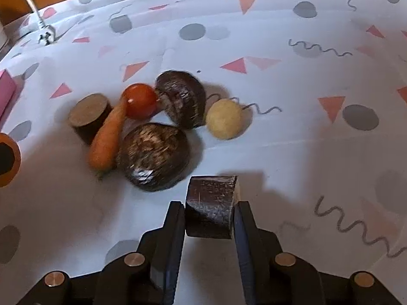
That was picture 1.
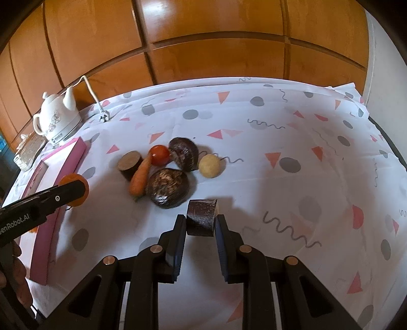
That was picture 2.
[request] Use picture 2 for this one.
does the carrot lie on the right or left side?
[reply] Left
